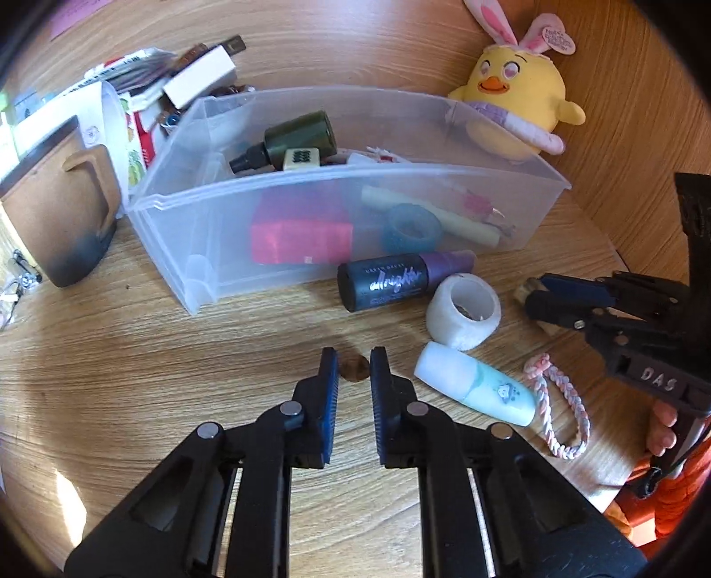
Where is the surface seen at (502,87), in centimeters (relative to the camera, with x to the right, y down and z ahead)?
(18.0, -24.5, 23.0)

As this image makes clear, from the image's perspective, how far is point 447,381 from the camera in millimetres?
118

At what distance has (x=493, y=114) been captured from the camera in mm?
237

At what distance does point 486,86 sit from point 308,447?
15.59 inches

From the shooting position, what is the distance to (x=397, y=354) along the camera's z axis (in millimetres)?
138

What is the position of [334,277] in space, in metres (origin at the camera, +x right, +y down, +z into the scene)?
(-0.012, -0.006, 0.160)

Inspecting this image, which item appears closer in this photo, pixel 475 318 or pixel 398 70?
pixel 475 318

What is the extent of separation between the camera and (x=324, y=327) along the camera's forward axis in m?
0.143

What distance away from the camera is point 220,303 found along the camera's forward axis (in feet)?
0.472

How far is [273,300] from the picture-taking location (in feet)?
0.491

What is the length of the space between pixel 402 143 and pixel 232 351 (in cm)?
25.7

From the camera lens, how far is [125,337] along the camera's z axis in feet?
0.394

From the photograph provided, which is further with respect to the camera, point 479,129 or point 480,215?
point 479,129

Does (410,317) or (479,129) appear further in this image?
(479,129)

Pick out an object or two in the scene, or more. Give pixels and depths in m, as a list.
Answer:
- small brown bead (354, 369): 0.130 m
- tabletop (133, 378): 0.108 m

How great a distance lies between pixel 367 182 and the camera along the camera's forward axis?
10.6cm

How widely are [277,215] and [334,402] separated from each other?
0.077m

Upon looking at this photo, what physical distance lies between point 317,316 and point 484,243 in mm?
125
